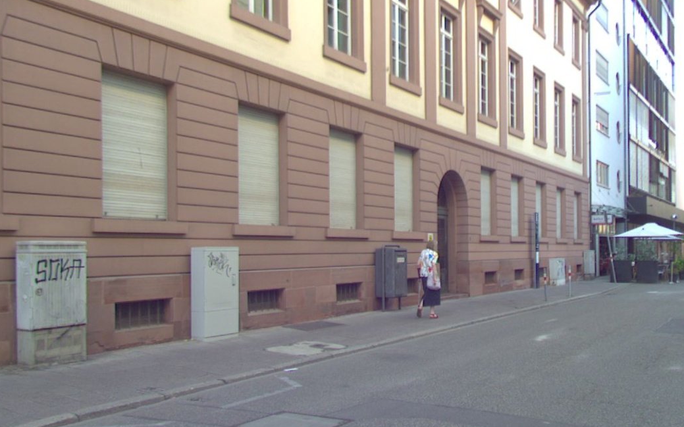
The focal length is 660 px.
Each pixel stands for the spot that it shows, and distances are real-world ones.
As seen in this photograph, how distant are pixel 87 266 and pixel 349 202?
22.5 feet

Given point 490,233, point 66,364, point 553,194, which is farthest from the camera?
point 553,194

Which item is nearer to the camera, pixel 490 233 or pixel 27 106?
pixel 27 106

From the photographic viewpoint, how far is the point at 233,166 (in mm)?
11725

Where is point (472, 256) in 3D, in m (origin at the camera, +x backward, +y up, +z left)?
(-20.03, -1.30, -4.07)

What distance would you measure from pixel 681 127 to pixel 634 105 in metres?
22.2

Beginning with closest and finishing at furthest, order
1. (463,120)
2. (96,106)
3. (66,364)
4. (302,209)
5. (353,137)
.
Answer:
1. (66,364)
2. (96,106)
3. (302,209)
4. (353,137)
5. (463,120)

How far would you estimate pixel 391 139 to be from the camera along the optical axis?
16182 mm

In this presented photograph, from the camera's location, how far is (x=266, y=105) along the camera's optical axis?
1252cm

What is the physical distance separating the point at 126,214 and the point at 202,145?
1.77 metres

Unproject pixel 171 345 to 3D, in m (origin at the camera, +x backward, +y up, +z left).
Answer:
(-10.19, -1.97, 2.58)

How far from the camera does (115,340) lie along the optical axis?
377 inches

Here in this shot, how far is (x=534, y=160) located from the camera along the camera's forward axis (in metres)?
24.9

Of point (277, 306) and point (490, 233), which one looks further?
point (490, 233)

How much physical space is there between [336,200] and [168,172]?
185 inches

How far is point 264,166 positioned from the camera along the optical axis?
12730 millimetres

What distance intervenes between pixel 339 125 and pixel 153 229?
214 inches

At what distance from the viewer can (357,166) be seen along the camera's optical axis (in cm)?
1524

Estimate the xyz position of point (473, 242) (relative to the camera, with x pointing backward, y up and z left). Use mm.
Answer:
(-20046, -872, -4078)

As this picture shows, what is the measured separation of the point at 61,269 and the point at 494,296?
14646 millimetres

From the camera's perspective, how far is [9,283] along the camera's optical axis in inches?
333

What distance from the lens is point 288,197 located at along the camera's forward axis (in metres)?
12.9

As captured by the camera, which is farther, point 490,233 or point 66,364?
point 490,233
